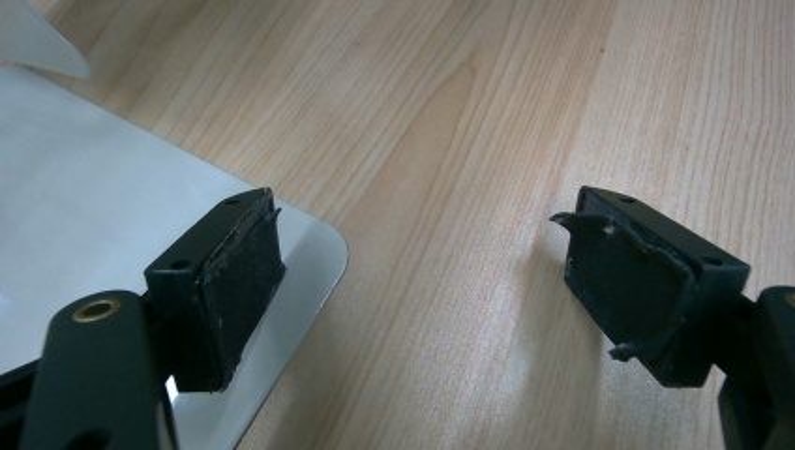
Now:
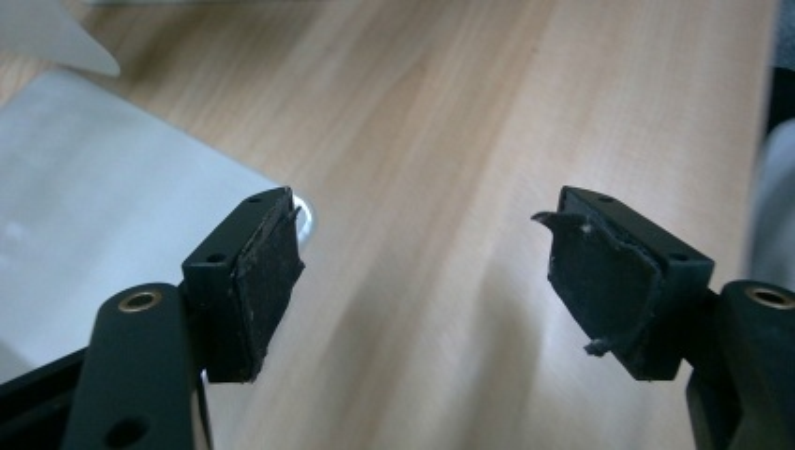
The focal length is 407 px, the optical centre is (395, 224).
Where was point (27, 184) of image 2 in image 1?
out of view
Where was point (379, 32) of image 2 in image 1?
[416, 26]
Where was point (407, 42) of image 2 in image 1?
[451, 37]
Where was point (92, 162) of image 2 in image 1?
[58, 177]
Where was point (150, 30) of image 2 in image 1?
[138, 18]
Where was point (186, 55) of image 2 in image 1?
[182, 48]
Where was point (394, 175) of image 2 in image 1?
[448, 196]
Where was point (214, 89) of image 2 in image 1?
[217, 88]
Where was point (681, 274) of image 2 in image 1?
on the gripper
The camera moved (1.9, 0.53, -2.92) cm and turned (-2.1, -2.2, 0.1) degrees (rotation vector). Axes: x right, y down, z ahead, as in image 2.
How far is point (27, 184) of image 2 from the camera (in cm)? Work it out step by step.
Match in image 1: out of view, so can't triangulate
Estimated depth ≈ 14.1 cm
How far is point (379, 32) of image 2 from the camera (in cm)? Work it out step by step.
Match in image 1: (416, 26)
Lens distortion: small
Corrected for the turn = (416, 26) rotated by (2.1, 2.2, -0.1) degrees = (432, 7)
Disparity in x = 432 - 379 = 53 px
Pixels from centre = 432 - 395 = 37 px
Depth = (focal length · move right - pixels from centre · move ahead) / disparity = (407 · 1.9 - 37 · (-2.92)) / 53 = (773.3 - (-108.04)) / 53 = 881.34 / 53 = 16.6 cm
